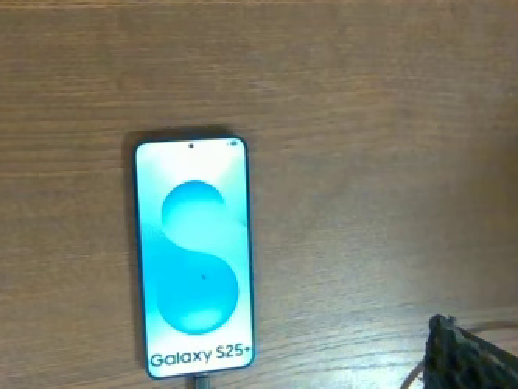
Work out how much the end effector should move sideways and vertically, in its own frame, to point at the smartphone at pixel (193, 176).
0.3 cm right, 7.2 cm down
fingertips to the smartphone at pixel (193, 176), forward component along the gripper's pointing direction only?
22.2 cm
